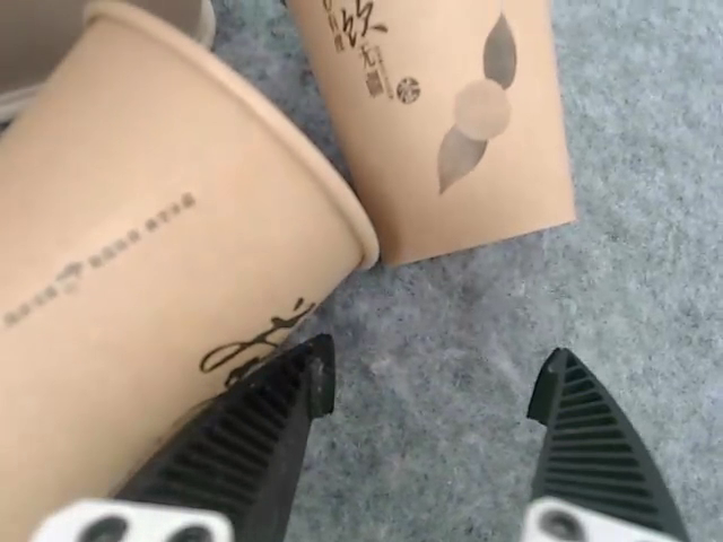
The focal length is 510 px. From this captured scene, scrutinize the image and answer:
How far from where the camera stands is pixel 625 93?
20.8cm

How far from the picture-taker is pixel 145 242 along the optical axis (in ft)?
0.274

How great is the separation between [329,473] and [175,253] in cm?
8.3

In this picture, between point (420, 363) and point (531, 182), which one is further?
point (420, 363)

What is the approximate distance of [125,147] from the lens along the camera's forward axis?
8.2 cm

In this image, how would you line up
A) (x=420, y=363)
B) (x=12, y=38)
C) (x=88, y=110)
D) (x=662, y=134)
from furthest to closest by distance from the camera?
(x=662, y=134), (x=420, y=363), (x=12, y=38), (x=88, y=110)

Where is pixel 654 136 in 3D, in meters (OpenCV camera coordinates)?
(0.115, -0.056, 0.209)

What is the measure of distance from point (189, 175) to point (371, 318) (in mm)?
82

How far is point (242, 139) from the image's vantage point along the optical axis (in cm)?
8.4

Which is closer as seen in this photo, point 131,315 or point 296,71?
point 131,315

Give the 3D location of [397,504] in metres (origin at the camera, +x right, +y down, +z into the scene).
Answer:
(0.007, 0.066, 0.145)

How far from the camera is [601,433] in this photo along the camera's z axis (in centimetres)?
9.6

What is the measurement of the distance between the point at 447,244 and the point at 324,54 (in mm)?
56

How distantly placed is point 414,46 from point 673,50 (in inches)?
6.79

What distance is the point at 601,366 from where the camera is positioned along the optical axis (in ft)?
0.582

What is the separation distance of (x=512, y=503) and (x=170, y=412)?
11.1cm

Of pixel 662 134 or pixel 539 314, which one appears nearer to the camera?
pixel 539 314

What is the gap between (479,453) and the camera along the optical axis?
6.14 inches

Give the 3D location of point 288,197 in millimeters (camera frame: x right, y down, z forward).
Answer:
(-15, -13, 90)

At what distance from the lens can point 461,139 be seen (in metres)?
0.113

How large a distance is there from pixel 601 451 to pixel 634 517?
0.050ft

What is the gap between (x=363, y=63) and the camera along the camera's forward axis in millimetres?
118

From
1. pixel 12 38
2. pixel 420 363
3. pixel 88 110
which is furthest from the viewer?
pixel 420 363
